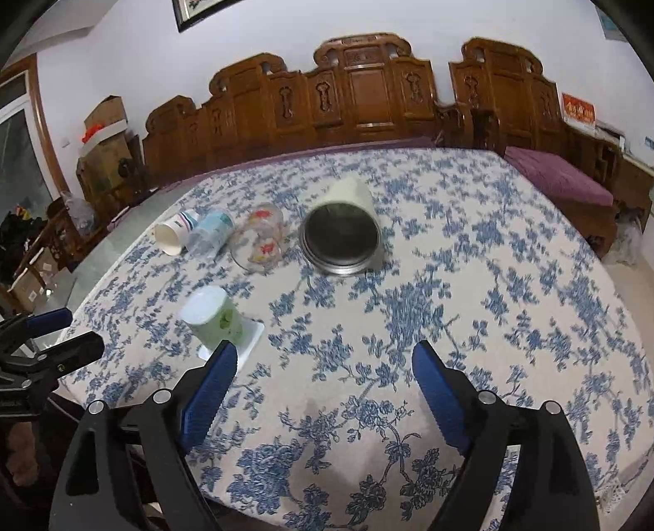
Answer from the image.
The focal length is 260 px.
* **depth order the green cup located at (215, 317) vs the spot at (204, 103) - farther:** the spot at (204, 103)
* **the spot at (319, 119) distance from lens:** 125.0 cm
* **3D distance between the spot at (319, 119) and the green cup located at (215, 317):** 134.9 cm
